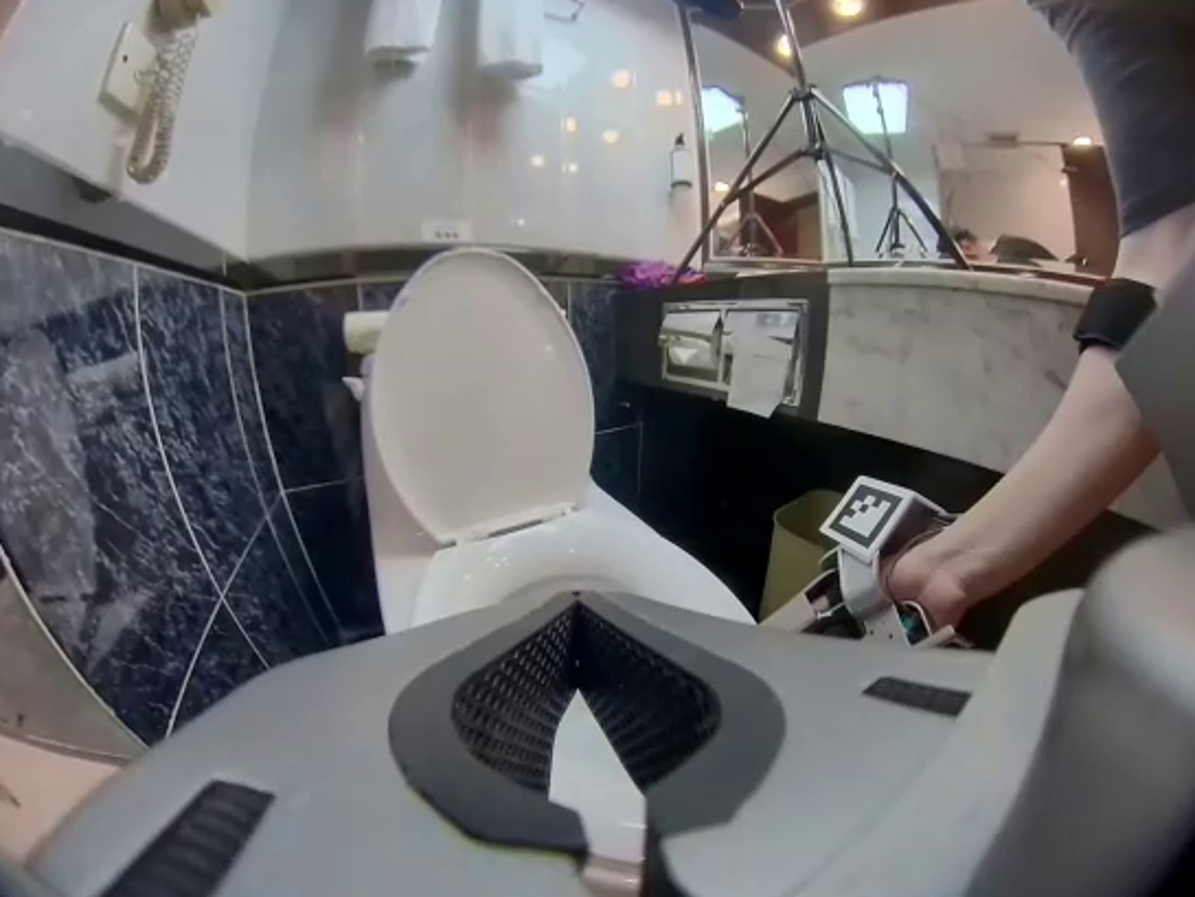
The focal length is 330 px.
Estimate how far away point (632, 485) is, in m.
1.020
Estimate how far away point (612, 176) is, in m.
0.738
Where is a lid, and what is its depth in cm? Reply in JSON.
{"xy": [479, 413], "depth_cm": 50.2}
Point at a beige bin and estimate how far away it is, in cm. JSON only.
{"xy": [794, 549], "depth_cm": 58.0}
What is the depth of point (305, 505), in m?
0.601
